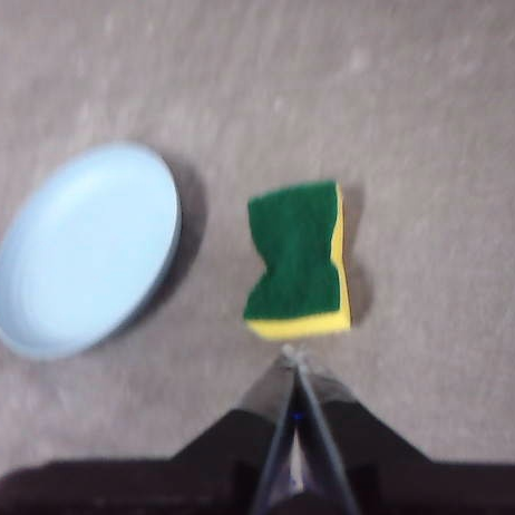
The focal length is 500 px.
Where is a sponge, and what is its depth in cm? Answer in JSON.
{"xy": [297, 300], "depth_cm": 31.0}
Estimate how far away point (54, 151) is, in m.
0.55
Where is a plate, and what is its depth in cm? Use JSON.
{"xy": [89, 248], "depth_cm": 44.8}
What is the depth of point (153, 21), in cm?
56.7
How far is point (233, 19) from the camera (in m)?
0.51
